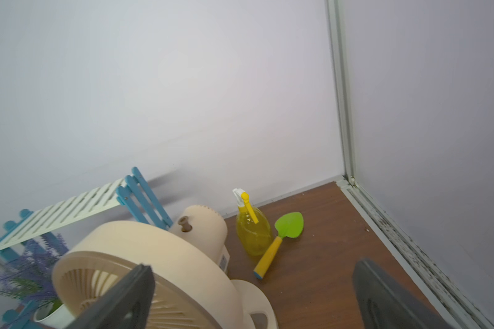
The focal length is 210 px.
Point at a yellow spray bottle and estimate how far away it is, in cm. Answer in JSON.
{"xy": [254, 230], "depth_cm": 50.3}
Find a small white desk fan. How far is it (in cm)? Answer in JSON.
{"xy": [203, 306], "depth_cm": 19.7}
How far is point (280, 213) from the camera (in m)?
0.64
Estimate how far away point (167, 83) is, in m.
0.52
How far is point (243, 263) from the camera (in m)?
0.53
